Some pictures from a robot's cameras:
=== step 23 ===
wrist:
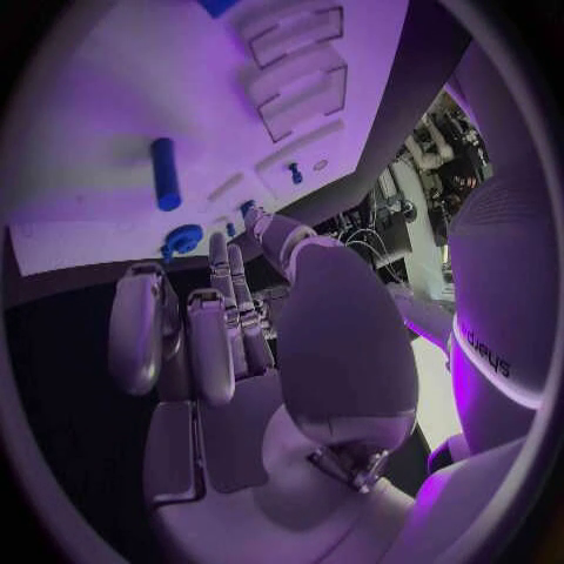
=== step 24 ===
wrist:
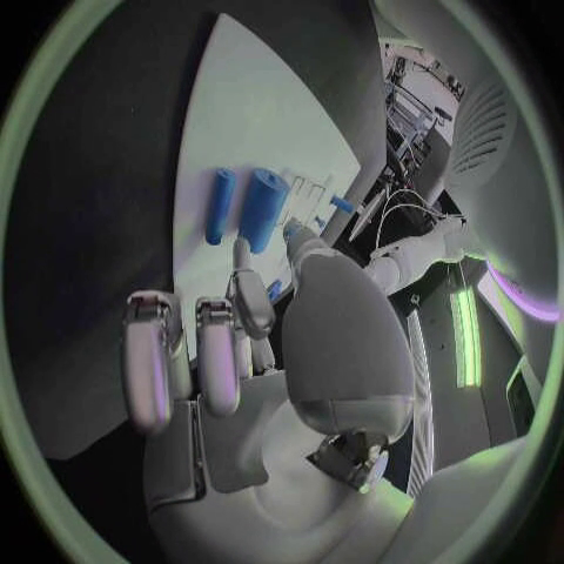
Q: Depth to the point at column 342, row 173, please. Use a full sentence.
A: From the viewpoint of this photo, the point at column 342, row 173 is 26.1 centimetres away.
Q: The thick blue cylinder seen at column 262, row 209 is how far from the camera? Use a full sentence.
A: The thick blue cylinder seen at column 262, row 209 is at a depth of 12.4 centimetres.
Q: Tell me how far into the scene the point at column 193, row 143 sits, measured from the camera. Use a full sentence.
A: Along the camera's viewing axis, the point at column 193, row 143 is 7.3 centimetres out.
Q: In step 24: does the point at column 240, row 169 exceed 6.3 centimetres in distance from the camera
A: yes
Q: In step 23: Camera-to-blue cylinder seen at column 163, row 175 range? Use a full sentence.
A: The blue cylinder seen at column 163, row 175 sits 7.2 centimetres from the camera.
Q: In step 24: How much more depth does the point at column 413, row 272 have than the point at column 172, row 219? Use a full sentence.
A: How much farther the point at column 413, row 272 is than the point at column 172, row 219 from the camera: 24.6 centimetres.
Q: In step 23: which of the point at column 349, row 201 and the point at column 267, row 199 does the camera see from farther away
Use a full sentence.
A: Of the point at column 349, row 201 and the point at column 267, row 199, the one farther from the camera is the point at column 349, row 201.
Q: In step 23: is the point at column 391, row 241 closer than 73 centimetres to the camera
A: no
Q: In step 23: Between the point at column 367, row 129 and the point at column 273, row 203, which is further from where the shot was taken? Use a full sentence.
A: Depth comparison of the point at column 273, row 203 and the point at column 367, row 129: the farther is the point at column 273, row 203.
